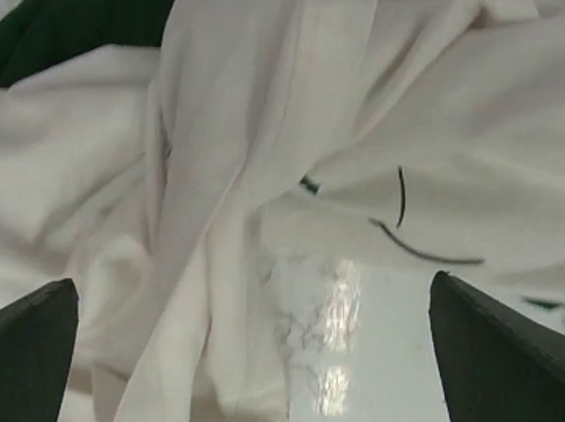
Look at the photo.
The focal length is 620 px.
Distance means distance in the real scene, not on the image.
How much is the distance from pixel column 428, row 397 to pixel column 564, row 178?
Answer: 14.1 centimetres
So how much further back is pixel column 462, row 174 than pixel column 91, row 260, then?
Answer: 5.2 centimetres
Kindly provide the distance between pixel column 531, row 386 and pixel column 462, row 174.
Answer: 20.0 centimetres
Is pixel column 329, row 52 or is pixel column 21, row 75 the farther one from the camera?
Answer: pixel column 21, row 75
